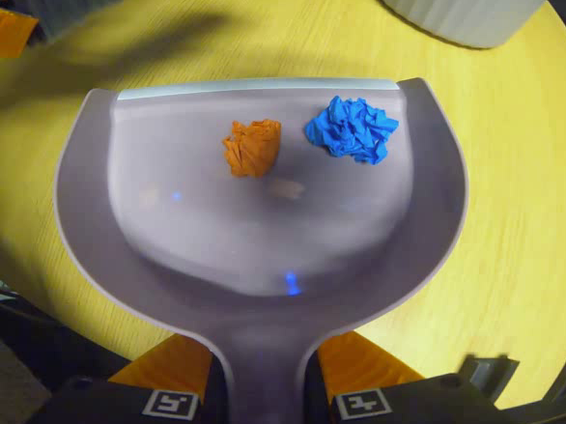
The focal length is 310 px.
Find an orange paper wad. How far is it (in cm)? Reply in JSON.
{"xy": [253, 147], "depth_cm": 17.6}
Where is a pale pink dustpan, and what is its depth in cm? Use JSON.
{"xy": [263, 233], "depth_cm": 16.8}
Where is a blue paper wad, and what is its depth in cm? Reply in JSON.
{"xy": [353, 127], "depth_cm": 16.9}
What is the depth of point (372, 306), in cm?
11.7
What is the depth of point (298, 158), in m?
0.178
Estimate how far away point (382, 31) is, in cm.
23.2
